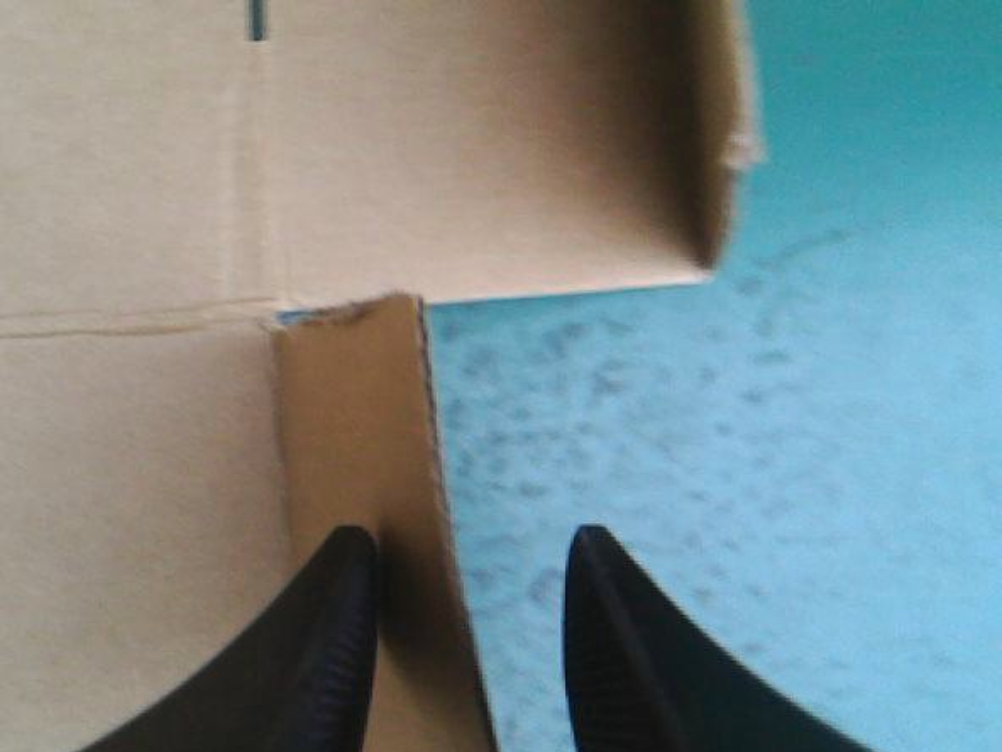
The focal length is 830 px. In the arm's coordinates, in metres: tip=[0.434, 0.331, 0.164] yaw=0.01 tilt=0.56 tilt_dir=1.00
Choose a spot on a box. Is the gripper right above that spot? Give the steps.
Box: at (149, 178)
Spot straight below the gripper: (364, 538)
Error right in the picture: about -0.048 m
Error up in the picture: about 0.075 m
Picture right, in the arm's axes = (cos(yaw), sin(yaw)) = (cos(0.01), sin(0.01)) = (1.000, 0.010)
Picture up, in the arm's axes = (-sin(yaw), cos(yaw)) = (-0.010, 1.000)
Move = error right * picture right + error up * picture up = -0.048 * (1.000, 0.010) + 0.075 * (-0.010, 1.000) = (-0.049, 0.075) m
Goal = tip + move = (0.434, 0.331) + (-0.049, 0.075) = (0.385, 0.406) m
Distance to move = sqrt((-0.049)^2 + 0.075^2) = 0.090 m
Lined up (within 0.02 m)? 0.090 >= 0.02, so no
